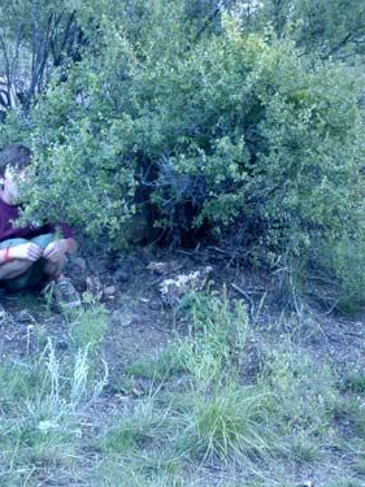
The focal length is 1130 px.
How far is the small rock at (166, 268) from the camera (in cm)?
644.1
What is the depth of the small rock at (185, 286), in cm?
607.4
